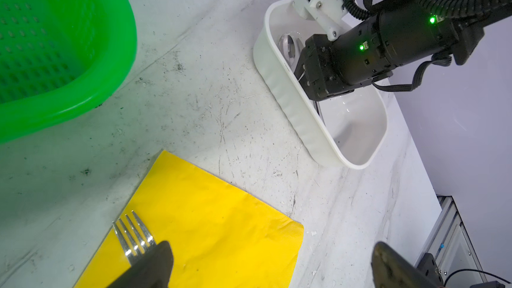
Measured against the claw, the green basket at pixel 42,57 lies left.
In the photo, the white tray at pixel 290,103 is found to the right of the gripper.
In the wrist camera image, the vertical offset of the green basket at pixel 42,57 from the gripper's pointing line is 0.070 metres up.
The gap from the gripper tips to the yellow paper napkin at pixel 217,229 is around 0.148 metres.
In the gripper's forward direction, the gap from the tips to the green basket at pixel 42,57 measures 0.129 metres.
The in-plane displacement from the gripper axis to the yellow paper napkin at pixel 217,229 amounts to 0.062 metres left and 0.094 metres down.
